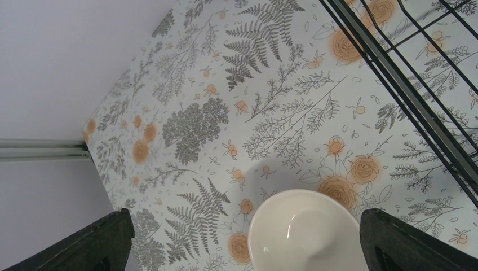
aligned with the dish rack located at (457,159) within 5.1 cm? (yes/no)
no

How far does the TCP still need to travel forward to reach the level of the dish rack located at (457,159)?
The dish rack located at (457,159) is 3 cm ahead.

Where's the white bowl located at (304,238) relative to you, gripper frame, all three ways?
7 cm right, 15 cm down and 13 cm forward in the hand's frame.

